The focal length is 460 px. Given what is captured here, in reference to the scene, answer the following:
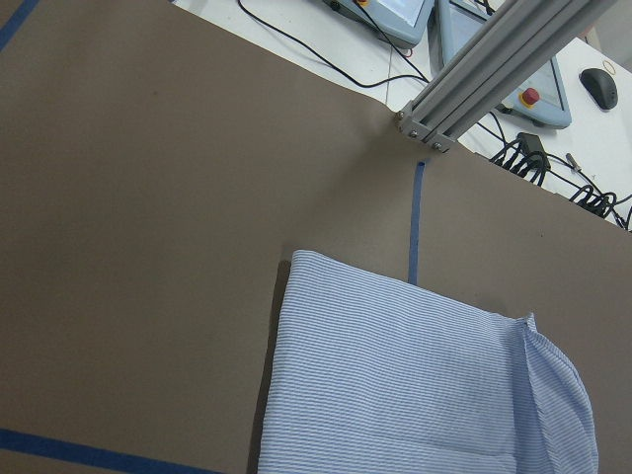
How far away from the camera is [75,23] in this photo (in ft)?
1.30

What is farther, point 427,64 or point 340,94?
point 427,64

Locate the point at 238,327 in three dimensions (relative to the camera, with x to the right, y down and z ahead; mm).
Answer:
(-59, 66, 347)

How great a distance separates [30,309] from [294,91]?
316 mm

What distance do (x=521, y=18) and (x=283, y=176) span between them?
24.5 centimetres

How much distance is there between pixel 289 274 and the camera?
0.38m

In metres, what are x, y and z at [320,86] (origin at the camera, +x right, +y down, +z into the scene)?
(0.004, -0.167, 0.499)

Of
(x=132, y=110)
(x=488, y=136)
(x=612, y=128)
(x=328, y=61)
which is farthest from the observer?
(x=612, y=128)

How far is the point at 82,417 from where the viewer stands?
0.28 meters

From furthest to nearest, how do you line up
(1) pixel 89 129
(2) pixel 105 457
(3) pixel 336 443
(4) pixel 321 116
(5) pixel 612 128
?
(5) pixel 612 128 → (4) pixel 321 116 → (1) pixel 89 129 → (3) pixel 336 443 → (2) pixel 105 457

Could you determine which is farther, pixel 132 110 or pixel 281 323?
pixel 132 110

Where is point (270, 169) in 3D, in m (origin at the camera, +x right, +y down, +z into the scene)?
(-0.043, -0.065, 0.422)

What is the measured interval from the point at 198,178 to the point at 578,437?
1.371 ft

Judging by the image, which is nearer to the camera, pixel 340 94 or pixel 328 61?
pixel 340 94

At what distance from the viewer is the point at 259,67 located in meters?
0.47

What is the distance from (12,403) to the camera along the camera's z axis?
0.877 ft

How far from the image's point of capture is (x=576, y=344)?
19.95 inches

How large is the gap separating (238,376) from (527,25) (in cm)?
37.4

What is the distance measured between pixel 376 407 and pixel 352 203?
18.8 centimetres

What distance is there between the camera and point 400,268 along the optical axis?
441mm

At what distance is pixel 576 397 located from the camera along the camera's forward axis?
440mm

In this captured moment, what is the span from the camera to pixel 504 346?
45.4 centimetres

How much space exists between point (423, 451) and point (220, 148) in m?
0.30
